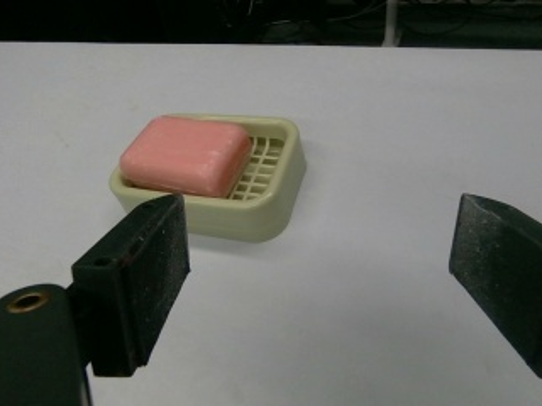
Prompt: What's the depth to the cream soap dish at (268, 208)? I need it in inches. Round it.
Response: Around 9 in.

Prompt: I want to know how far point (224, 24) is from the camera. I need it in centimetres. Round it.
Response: It's 158 cm away.

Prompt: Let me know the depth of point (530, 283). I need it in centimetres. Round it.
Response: 7 cm.

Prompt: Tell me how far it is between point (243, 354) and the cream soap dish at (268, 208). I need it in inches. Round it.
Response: That's roughly 3 in.

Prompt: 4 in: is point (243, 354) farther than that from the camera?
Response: yep

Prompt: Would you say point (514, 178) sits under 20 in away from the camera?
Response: yep

